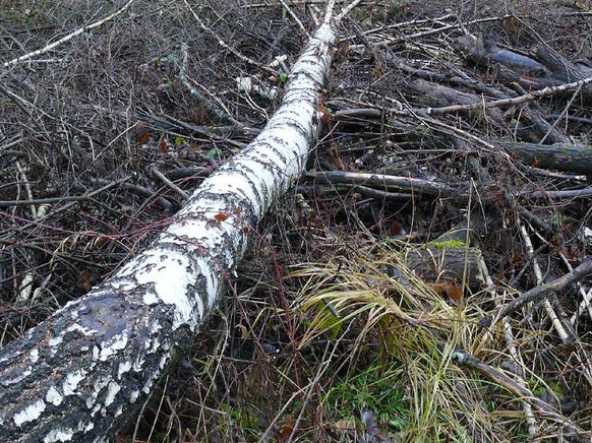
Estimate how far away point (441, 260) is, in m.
2.834
